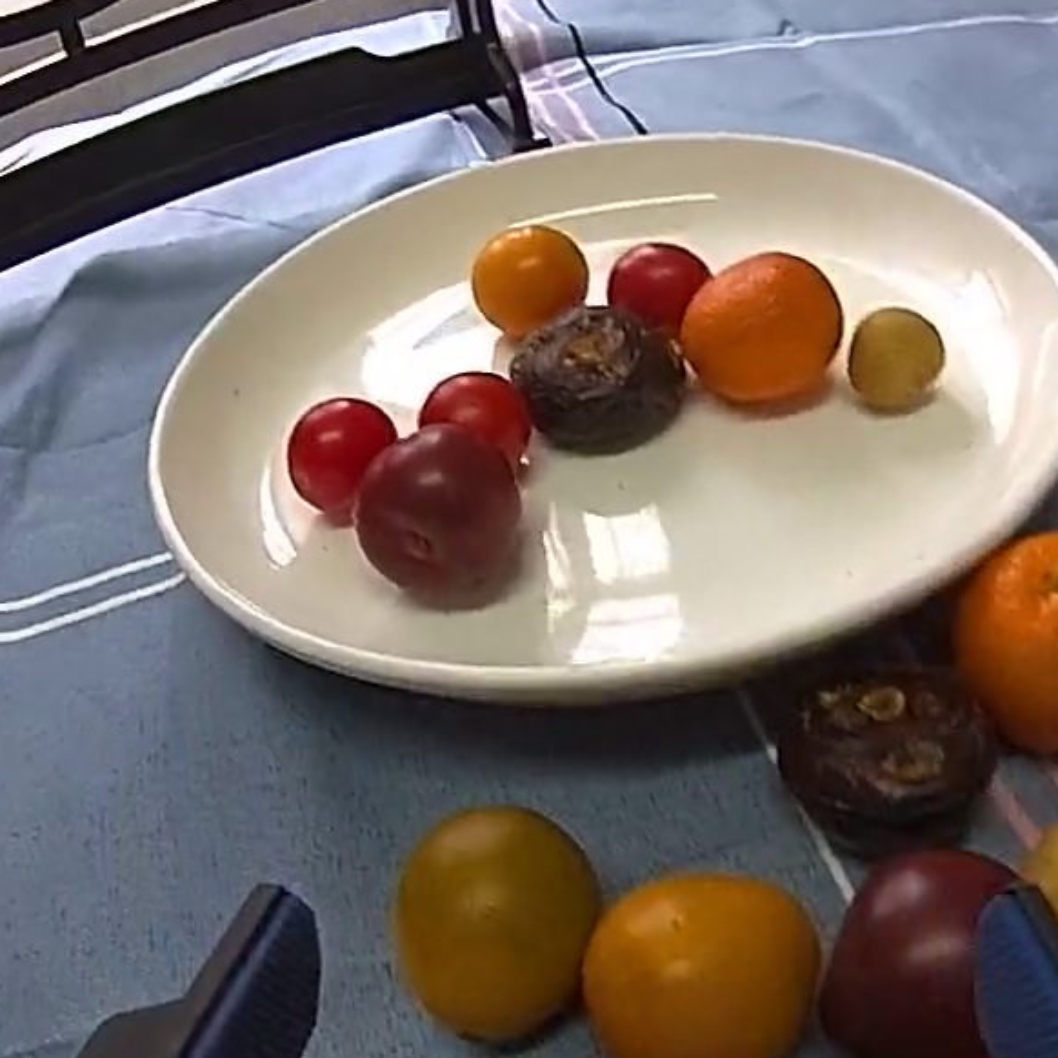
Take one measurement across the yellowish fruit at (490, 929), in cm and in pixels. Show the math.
Actual size ≈ 4.1 cm
Edges: (461, 1033), (524, 809)
Size in the image = sqrt((524 - 461)^2 + (1033 - 809)^2) = 233 px
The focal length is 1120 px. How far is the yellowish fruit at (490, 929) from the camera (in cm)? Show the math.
Depth = focal length * actual size / size in the image = 1120 * 4.1 / 233 = 19.7 cm
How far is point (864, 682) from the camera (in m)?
0.223
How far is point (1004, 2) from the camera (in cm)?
56.5
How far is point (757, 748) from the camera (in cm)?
23.5
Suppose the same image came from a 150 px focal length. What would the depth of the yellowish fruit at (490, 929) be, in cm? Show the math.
Depth = focal length * actual size / size in the image = 150 * 4.1 / 233 = 2.6 cm
